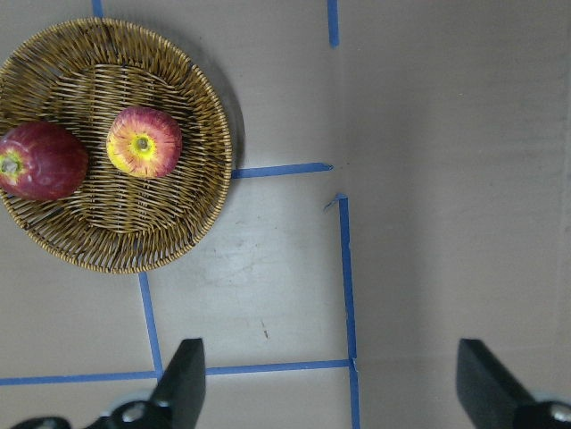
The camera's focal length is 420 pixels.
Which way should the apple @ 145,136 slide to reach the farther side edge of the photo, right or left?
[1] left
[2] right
2
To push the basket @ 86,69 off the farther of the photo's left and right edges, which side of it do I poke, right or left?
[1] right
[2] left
2
